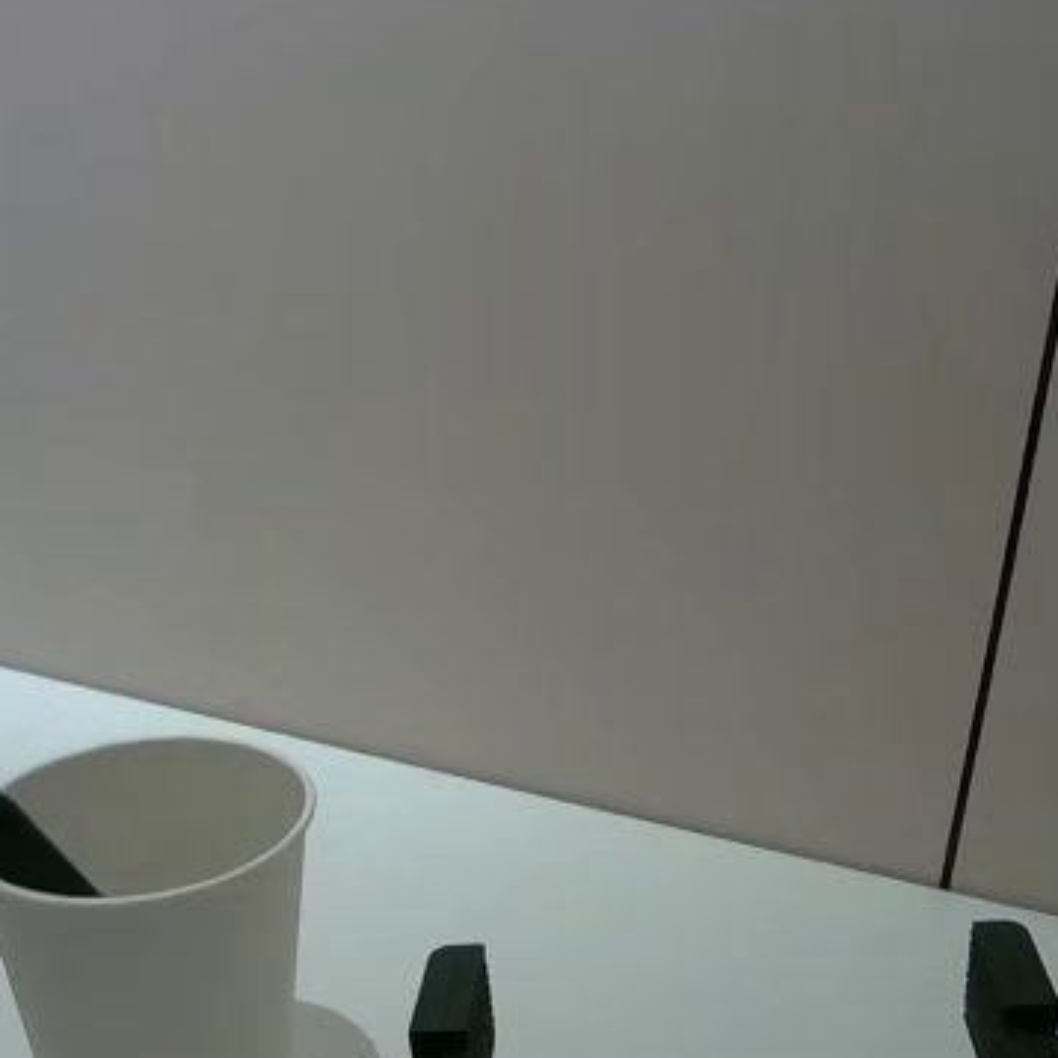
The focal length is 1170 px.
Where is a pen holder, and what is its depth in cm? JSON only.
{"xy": [152, 988], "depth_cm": 29.2}
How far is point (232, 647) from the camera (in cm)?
59.4
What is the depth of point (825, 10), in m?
0.412
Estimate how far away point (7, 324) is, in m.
0.557
